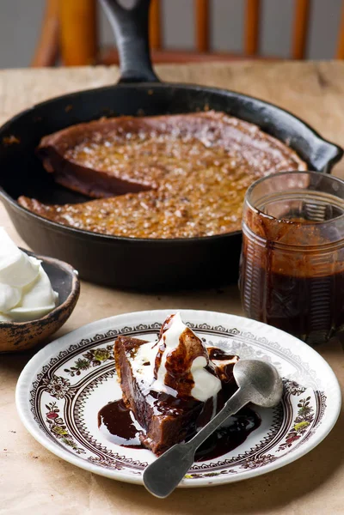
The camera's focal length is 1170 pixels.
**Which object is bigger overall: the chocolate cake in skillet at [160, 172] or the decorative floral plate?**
chocolate cake in skillet

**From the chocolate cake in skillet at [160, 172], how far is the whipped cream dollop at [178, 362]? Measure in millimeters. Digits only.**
342

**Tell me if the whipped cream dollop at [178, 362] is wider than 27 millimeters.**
Yes.

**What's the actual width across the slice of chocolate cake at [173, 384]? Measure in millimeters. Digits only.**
63

